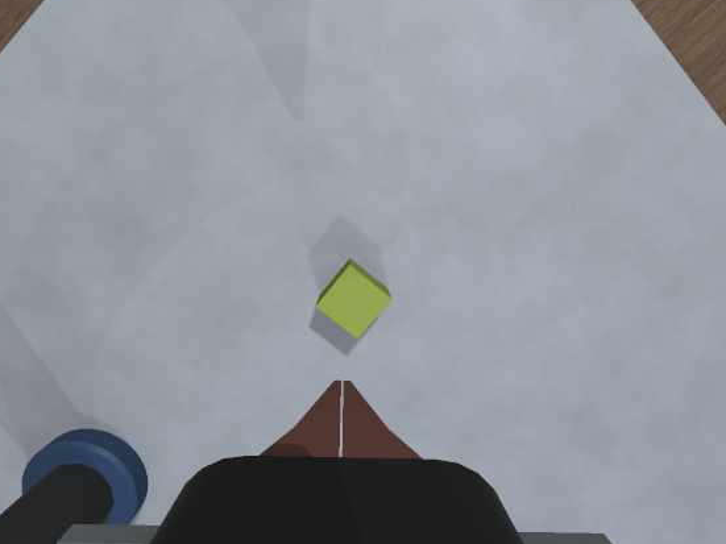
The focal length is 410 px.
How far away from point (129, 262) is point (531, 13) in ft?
1.074

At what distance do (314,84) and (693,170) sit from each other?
27.0 centimetres

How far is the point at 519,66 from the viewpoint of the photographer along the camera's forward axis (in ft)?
0.913

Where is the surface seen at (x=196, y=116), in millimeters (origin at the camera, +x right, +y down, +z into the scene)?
(-116, -108, 277)

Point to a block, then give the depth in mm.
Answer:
[353,299], 265 mm

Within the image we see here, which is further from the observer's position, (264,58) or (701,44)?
(701,44)

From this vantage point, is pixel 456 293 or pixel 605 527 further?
pixel 605 527

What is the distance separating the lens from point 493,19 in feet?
0.896

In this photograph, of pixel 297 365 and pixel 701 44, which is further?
pixel 701 44

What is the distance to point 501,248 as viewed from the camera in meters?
0.298

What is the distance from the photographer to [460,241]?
29.7 cm

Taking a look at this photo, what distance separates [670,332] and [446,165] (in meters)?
0.210

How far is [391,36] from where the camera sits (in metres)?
0.273

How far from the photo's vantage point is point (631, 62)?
0.919 feet

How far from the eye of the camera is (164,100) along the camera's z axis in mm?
275

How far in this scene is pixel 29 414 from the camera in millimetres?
310

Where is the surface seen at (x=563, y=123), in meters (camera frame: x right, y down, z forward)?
(0.137, -0.102, 0.285)

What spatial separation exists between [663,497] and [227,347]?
36.7 centimetres
